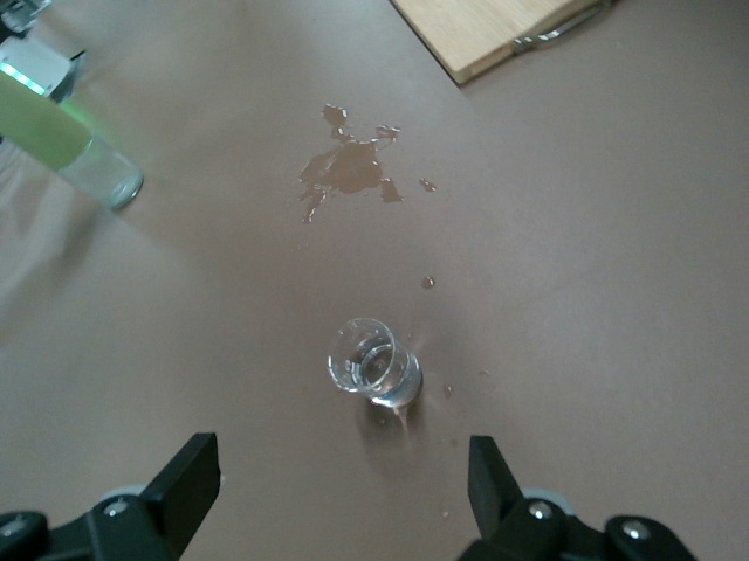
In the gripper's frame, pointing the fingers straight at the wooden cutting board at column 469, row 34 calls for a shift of 4.3 inches right and 11.0 inches up.
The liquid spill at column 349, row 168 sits 13.8 inches from the gripper's fingertips.
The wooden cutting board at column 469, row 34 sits 17.7 inches from the gripper's fingertips.
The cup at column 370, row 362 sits 7.2 inches from the gripper's fingertips.
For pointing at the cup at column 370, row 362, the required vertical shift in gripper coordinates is down.
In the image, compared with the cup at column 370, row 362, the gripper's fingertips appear lower.
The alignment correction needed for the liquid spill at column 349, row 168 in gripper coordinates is 0.6 inches left and 5.5 inches up.
